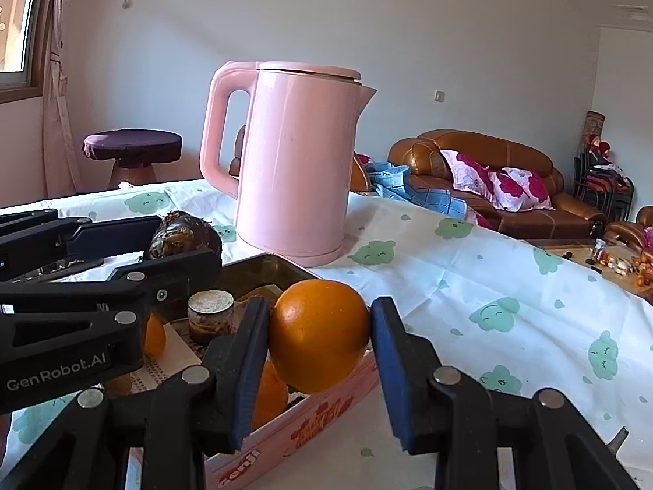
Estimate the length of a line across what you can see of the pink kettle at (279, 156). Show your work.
True size ~ 18.5 cm
Opposite edges: (202, 140), (350, 172)
Size in pixels = sqrt((350 - 202)**2 + (172 - 140)**2) = 151 px
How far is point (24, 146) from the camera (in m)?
1.481
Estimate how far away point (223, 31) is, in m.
2.140
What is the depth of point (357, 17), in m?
2.368
